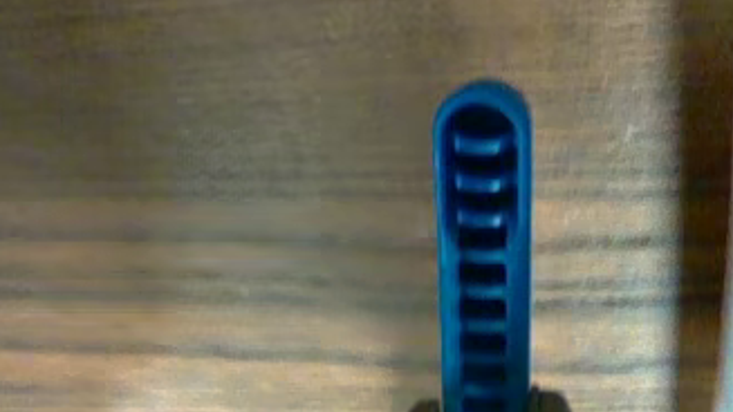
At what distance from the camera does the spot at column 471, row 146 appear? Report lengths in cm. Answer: 7.3
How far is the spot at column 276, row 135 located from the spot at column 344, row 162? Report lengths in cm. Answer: 1.0
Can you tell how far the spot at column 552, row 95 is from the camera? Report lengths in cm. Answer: 9.3
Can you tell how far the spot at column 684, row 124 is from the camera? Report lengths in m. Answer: 0.090
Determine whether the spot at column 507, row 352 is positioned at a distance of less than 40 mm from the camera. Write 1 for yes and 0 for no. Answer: 0
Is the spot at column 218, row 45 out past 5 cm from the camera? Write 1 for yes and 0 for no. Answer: 1
